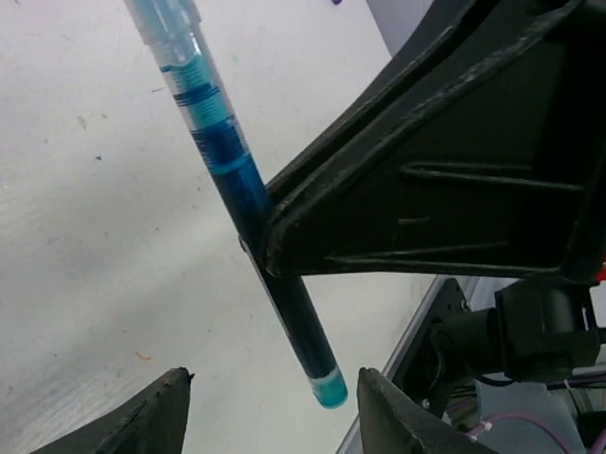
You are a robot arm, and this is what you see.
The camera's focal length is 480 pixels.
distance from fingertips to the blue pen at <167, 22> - 4 in
